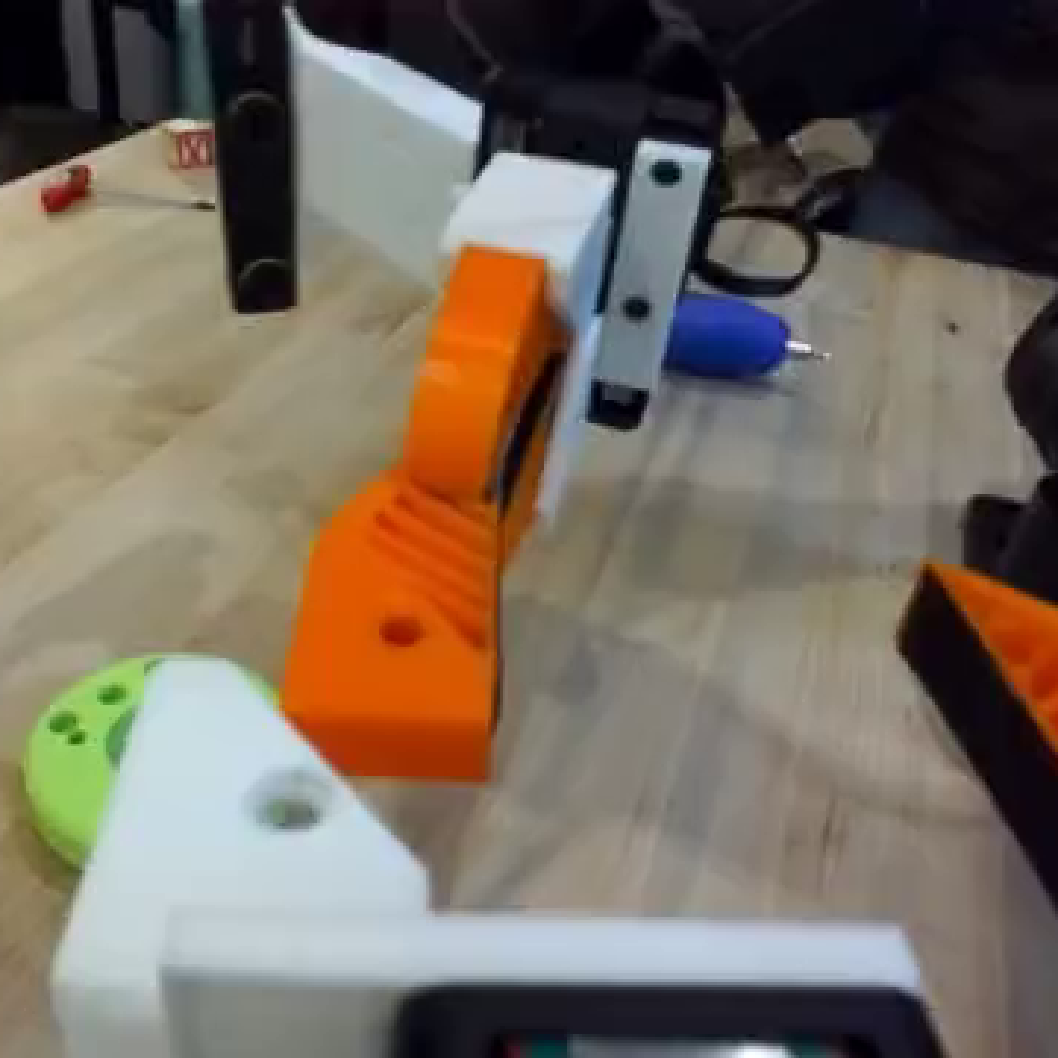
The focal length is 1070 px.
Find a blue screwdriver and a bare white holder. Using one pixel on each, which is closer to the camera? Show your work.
Blue screwdriver: pixel (727, 336), depth: about 62.2 cm
Bare white holder: pixel (233, 853), depth: about 10.3 cm
Comparison: 10.3 < 62.2
Answer: bare white holder
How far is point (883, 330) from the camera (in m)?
0.731
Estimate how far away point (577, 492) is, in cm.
53.7
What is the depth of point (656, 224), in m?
0.277
